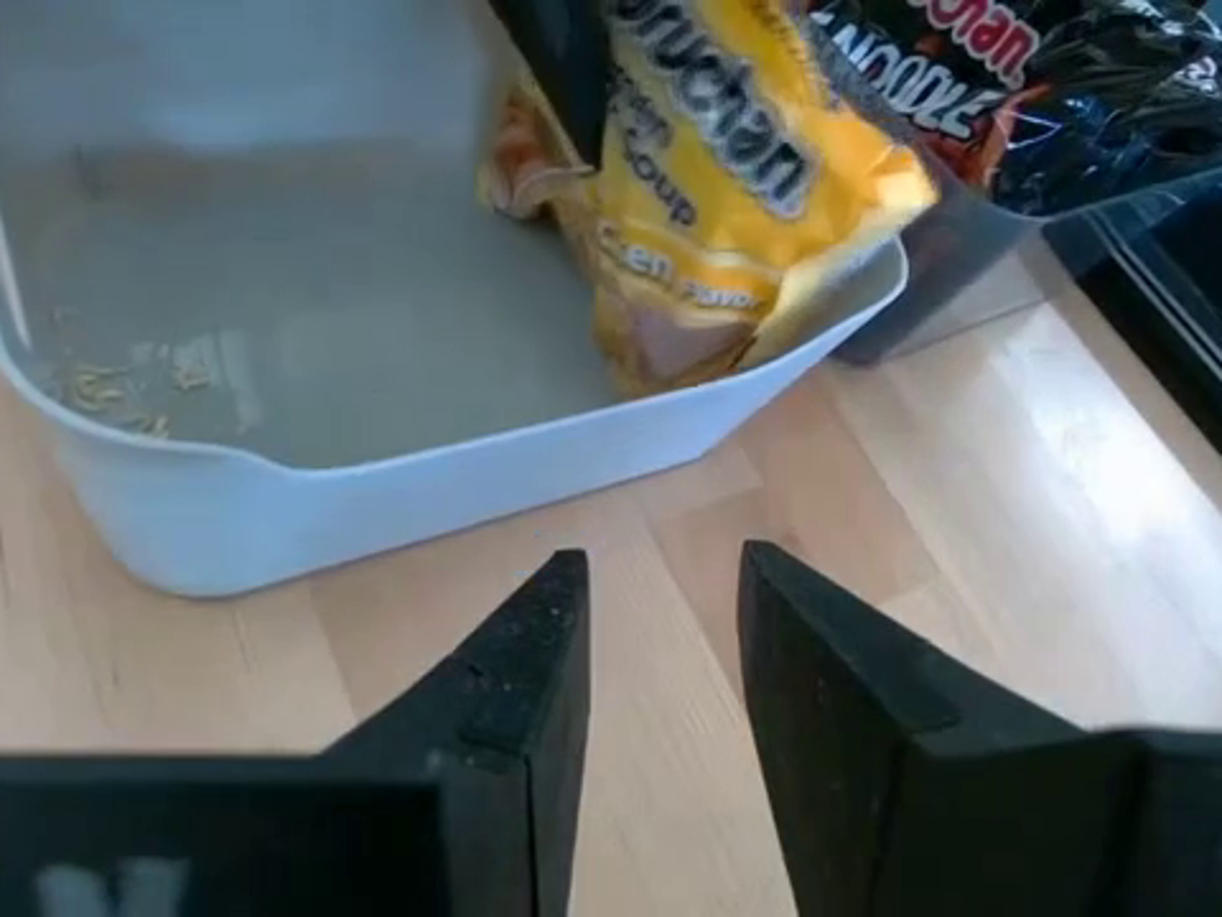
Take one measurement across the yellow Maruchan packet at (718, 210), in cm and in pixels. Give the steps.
True size ≈ 7.5 cm
Opposite edges: (612, 78), (805, 318)
Size in pixels = sqrt((805 - 612)^2 + (318 - 78)^2) = 308 px
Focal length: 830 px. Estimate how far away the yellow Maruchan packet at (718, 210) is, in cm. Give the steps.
Depth = focal length * true size / size in pixels = 830 * 7.5 / 308 = 20.2 cm
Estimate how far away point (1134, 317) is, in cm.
38.0
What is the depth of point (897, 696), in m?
0.065
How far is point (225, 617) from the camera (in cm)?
18.6
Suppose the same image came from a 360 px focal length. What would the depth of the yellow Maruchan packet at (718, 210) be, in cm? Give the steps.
Depth = focal length * true size / size in pixels = 360 * 7.5 / 308 = 8.8 cm
